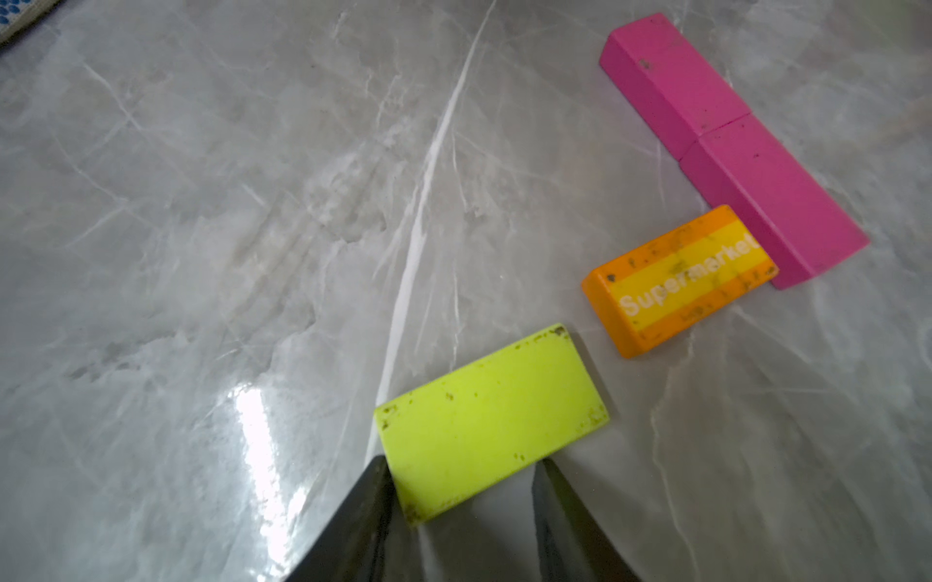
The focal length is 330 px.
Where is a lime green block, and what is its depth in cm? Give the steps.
Position in the image: (480, 423)
Edges: (391, 469), (586, 371)
Span in pixels = √((586 − 391)² + (469 − 371)²) = 218 px
True span ≈ 6.0 cm
Depth = focal length × true span / span in pixels = 330 × 6.0 / 218 = 9.1 cm
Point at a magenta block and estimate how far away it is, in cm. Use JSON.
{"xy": [742, 170], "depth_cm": 12.1}
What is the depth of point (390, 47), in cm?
15.5
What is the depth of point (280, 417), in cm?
10.3
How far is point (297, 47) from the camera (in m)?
0.15
